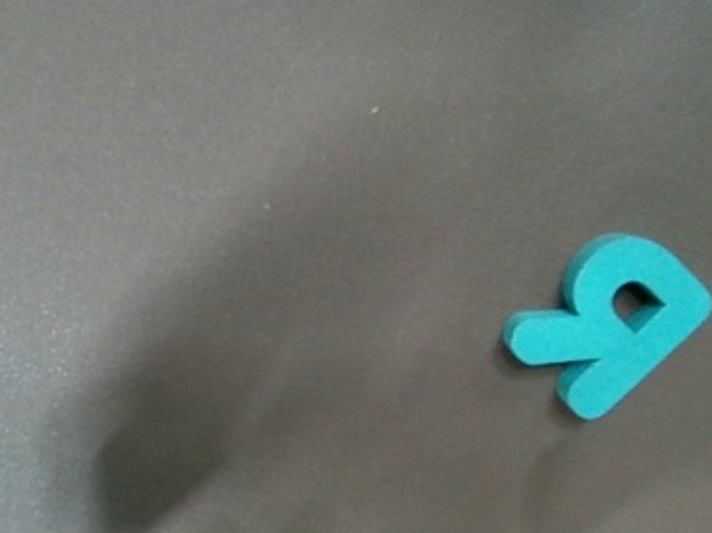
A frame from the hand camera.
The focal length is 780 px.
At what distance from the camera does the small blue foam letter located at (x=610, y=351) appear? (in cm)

15.0

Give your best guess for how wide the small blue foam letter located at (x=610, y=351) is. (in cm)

2.9

